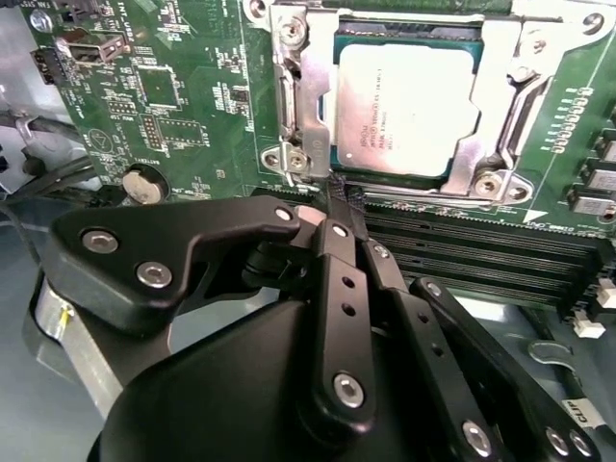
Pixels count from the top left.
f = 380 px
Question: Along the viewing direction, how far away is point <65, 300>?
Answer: 6.9 cm

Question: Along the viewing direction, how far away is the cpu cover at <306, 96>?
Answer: 12.8 cm

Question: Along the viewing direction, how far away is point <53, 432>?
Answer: 14.9 cm

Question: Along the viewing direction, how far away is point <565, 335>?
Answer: 16.9 cm

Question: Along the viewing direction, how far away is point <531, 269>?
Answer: 15.4 cm

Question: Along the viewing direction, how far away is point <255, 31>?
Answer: 12.4 cm

